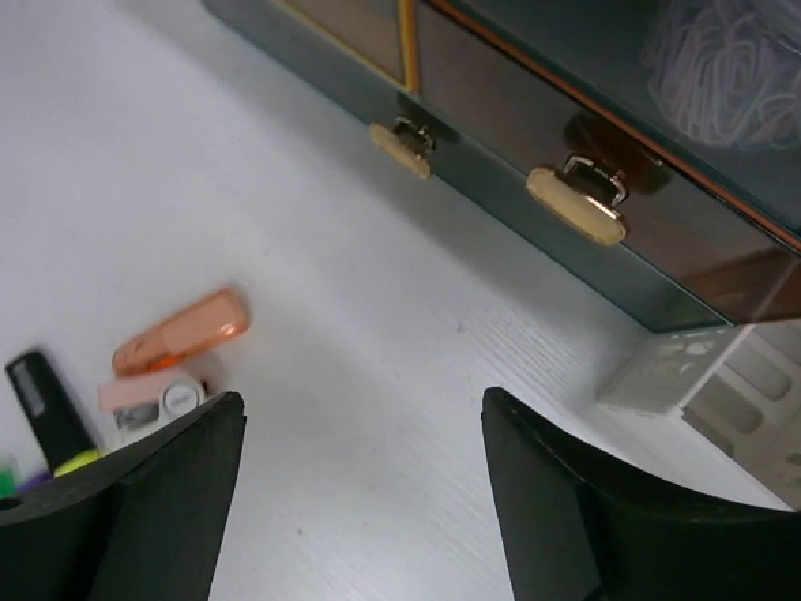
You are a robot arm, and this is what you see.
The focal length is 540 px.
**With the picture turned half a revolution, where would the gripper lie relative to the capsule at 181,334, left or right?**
Left.

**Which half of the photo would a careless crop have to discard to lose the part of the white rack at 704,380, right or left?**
Right.

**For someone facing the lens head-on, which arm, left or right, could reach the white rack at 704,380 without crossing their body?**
Left.

